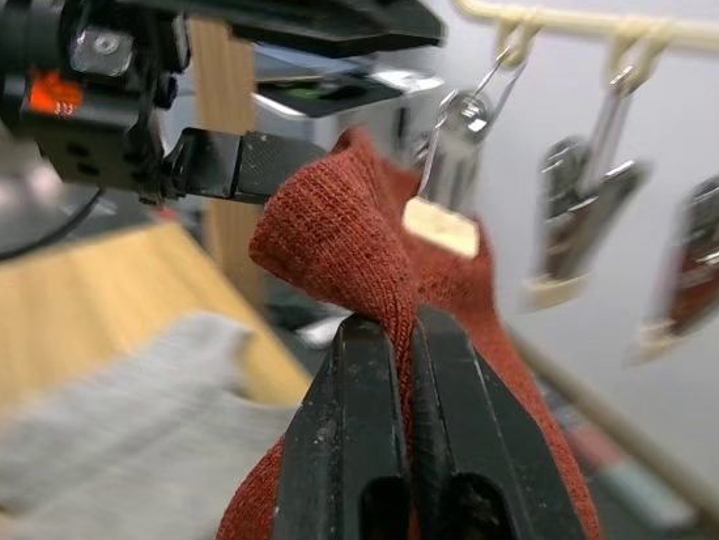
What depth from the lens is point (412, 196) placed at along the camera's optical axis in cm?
13.5

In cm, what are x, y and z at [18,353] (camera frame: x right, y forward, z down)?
(-26.4, 38.7, 6.5)

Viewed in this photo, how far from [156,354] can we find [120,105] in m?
0.29

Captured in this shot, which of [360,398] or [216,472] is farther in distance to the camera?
[216,472]

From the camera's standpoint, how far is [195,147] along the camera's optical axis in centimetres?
17.1

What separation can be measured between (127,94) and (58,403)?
29.2 cm

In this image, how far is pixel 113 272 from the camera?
0.47 metres

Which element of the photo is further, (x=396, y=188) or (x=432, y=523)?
(x=396, y=188)

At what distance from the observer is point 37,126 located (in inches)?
5.14

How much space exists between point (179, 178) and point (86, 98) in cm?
4.1

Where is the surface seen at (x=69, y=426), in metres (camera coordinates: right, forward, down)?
(-0.189, 0.327, 0.102)

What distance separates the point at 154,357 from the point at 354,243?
0.33m

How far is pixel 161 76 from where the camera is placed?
5.70 inches

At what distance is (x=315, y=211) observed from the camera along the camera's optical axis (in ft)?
0.31

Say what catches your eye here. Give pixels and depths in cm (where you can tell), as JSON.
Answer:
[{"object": "clip", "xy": [451, 122]}, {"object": "red sock", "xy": [361, 247], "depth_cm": 9.1}]

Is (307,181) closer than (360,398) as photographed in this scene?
No

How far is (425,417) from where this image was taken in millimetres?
70

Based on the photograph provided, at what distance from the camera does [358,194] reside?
0.10 meters
